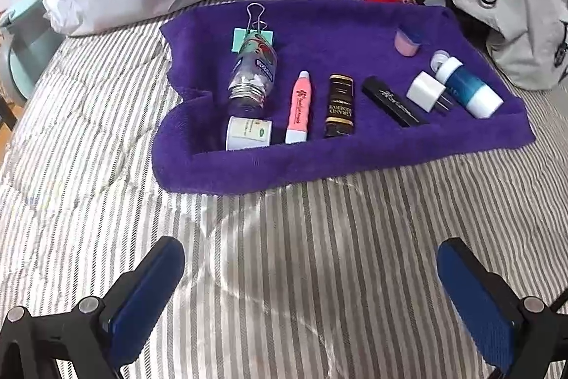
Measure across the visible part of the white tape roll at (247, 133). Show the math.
Physical span ≈ 3.2 cm
Edges: (226, 133), (271, 137)
Span in pixels = sqrt((271 - 226)^2 + (137 - 133)^2) = 45 px
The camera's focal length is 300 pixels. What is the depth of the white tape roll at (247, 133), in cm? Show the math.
Distance = focal length * physical span / span in pixels = 300 * 3.2 / 45 = 21.3 cm
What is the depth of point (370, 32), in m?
0.355
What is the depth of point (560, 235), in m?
0.225
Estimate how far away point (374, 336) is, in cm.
16.7
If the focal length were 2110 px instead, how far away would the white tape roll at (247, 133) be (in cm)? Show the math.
Distance = focal length * physical span / span in pixels = 2110 * 3.2 / 45 = 150.0 cm
